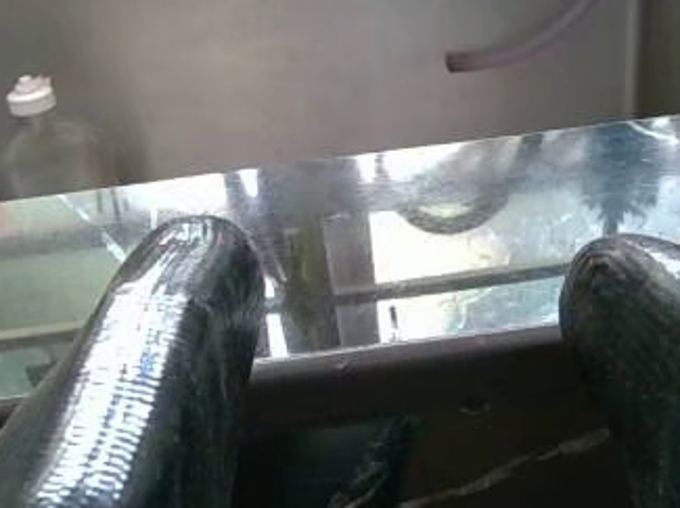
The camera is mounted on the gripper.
From where this photo was taken, how far away is the point at <327, 103>?
A: 1208 mm
B: 303 mm
C: 152 mm
D: 605 mm
D

How far off is the point at <547, 17> from whoever took this picture?
A: 1747 mm
B: 1006 mm
C: 579 mm
D: 333 mm
C

Which one is more in the foreground, the point at <88, 38> or the point at <178, 331>?
A: the point at <88, 38>
B: the point at <178, 331>
B

What's the depth of the point at <103, 172> in this frame?
A: 859 mm
B: 1298 mm
C: 569 mm
D: 377 mm
C

The point at <547, 17> to the point at <327, 103>, how far?
A: 641 mm
B: 165 mm
C: 325 mm
B

